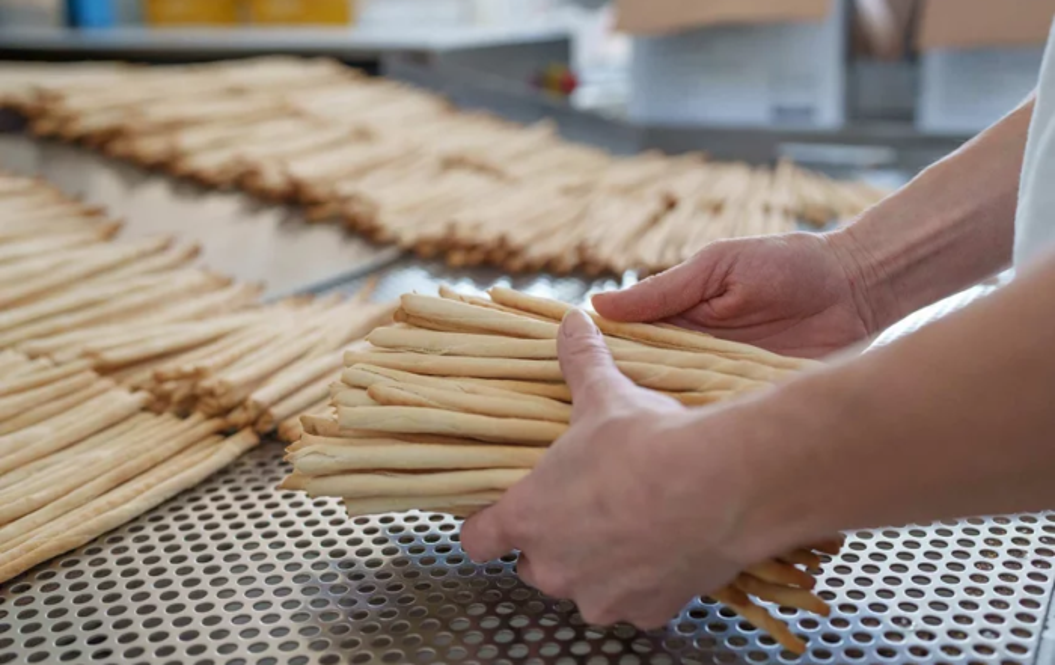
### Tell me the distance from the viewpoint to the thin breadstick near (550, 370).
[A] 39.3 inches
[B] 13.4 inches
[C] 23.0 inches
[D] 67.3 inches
C

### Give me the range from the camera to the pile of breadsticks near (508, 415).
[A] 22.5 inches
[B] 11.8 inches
A

